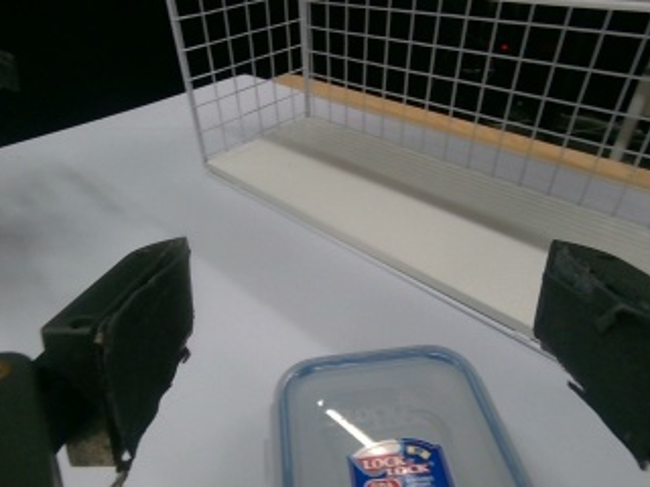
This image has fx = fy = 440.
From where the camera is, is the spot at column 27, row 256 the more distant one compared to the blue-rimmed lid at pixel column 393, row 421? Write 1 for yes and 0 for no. 1
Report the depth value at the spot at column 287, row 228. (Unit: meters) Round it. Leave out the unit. 0.38
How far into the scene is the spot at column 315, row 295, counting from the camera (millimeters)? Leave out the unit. 316
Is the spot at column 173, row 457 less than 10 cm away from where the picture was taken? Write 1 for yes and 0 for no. 0
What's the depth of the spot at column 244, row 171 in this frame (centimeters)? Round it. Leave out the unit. 44
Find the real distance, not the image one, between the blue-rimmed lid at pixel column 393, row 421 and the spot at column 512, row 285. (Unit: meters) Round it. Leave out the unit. 0.16
